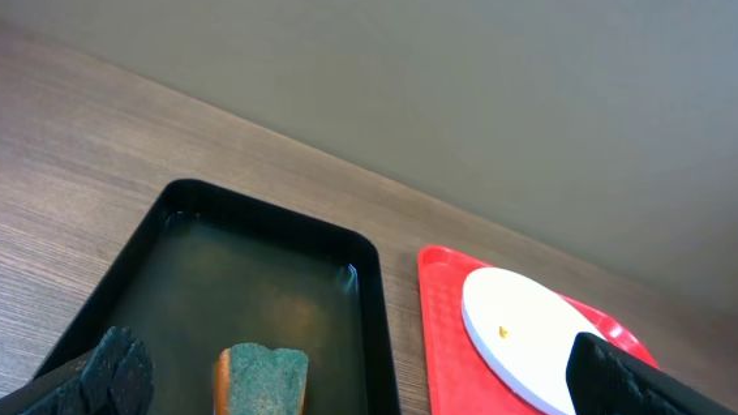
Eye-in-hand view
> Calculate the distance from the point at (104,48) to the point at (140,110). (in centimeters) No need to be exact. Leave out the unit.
14
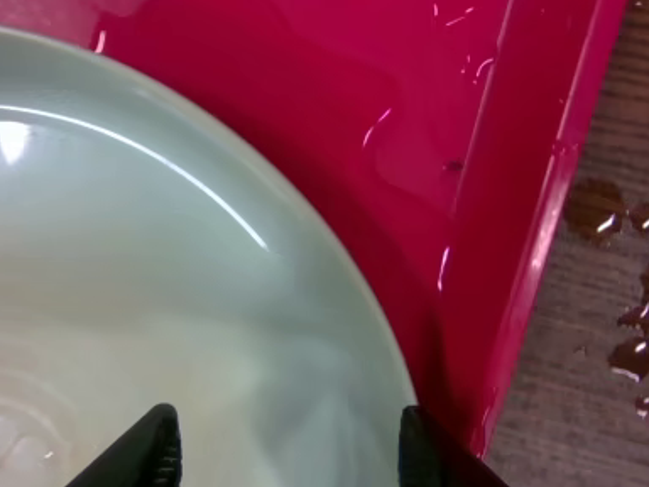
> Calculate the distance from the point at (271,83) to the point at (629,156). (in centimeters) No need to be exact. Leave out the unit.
8
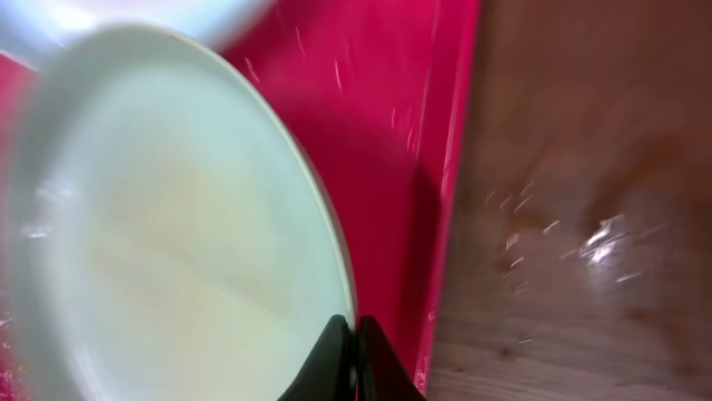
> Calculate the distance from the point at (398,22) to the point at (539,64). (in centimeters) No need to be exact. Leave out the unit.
7
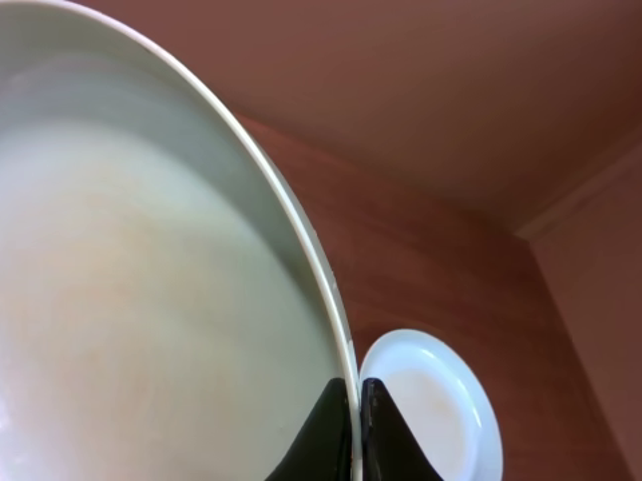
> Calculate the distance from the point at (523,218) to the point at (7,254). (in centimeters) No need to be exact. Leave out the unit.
82
